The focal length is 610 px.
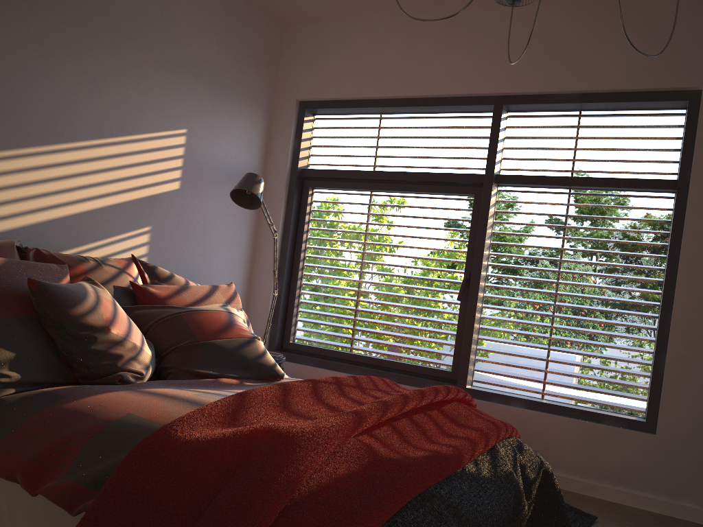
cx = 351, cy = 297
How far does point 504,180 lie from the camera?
3.91 metres

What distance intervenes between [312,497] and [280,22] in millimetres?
3998

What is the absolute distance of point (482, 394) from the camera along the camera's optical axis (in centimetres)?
384

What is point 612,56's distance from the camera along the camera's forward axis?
355 cm

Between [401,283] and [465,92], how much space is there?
1324 mm

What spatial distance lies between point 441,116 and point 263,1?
148cm

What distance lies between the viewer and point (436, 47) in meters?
4.04

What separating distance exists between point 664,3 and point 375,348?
273 centimetres

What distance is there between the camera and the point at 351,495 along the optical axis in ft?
4.93

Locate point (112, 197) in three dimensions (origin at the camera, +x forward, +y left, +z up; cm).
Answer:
(337, 132, 55)

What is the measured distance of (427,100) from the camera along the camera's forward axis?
13.5 ft

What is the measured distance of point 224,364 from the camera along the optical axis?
2715 millimetres

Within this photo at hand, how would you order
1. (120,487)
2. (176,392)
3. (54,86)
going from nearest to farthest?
(120,487), (176,392), (54,86)

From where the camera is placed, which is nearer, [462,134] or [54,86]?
[54,86]

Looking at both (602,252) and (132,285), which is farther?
(602,252)

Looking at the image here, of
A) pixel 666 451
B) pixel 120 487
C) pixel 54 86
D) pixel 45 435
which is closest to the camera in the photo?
pixel 120 487

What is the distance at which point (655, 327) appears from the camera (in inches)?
139

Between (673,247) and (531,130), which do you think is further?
(531,130)

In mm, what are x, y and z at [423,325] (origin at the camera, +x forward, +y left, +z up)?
(4169, -497, -197)

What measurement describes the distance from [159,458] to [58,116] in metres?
2.16

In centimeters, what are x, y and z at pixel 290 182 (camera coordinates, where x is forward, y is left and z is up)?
(455, 46, 85)

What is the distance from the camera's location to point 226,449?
5.27 ft

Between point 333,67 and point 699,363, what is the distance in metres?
3.05
